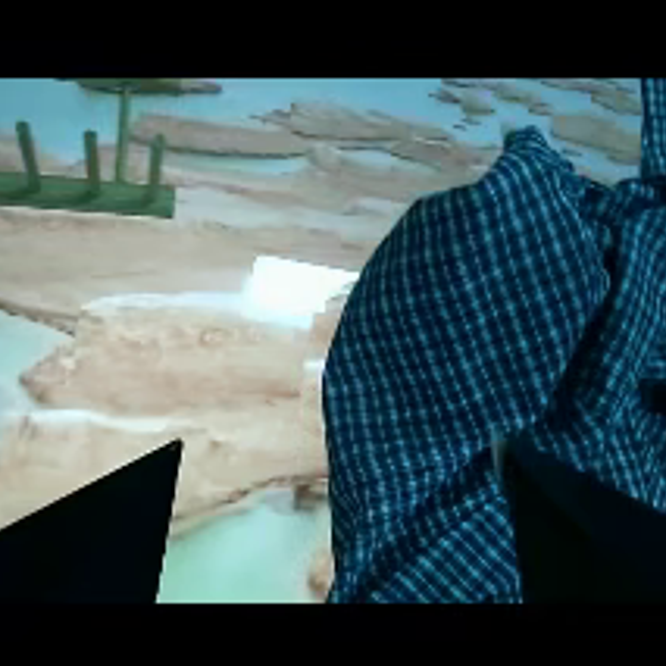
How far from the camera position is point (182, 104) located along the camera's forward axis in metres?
0.538

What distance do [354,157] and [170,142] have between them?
0.137m

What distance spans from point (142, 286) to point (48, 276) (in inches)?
2.37

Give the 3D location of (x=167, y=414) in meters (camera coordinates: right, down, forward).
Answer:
(-0.104, 0.051, 0.468)

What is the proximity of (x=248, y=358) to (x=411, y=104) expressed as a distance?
249mm

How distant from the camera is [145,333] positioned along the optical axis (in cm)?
48.4

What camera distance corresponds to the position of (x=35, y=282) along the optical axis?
485mm

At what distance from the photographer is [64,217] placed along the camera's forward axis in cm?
49.4

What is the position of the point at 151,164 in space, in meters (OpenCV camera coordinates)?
(-0.124, -0.116, 0.515)

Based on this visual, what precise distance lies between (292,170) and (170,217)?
0.317 ft

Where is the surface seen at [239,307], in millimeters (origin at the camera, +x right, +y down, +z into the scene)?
(-63, -17, 502)

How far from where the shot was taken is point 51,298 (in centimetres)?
48.6

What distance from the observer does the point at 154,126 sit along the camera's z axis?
0.528m

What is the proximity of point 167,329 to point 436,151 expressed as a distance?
258mm

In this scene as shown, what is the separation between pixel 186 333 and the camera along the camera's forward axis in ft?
1.602

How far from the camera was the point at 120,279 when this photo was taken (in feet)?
1.641

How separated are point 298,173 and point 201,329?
0.143 meters

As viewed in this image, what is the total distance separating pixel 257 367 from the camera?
0.489 meters
